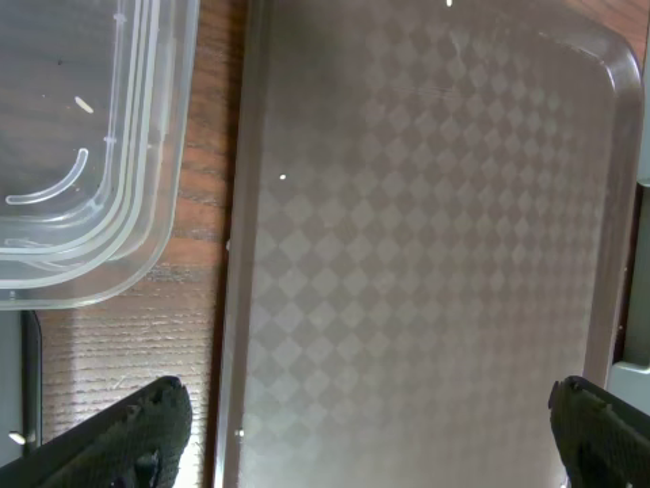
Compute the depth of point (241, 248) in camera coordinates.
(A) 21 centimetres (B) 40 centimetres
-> A
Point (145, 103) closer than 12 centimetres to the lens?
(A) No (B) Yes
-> A
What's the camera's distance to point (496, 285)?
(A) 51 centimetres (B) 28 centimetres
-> B
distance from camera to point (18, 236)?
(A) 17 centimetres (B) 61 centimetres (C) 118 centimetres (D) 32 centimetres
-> A
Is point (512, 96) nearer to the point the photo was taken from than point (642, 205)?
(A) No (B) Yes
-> B
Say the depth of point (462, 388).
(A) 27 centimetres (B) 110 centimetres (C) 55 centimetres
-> A
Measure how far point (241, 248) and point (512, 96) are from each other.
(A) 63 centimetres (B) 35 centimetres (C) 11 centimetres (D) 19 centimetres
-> D
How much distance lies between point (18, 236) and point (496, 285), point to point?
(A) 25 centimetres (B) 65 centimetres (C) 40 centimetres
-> A
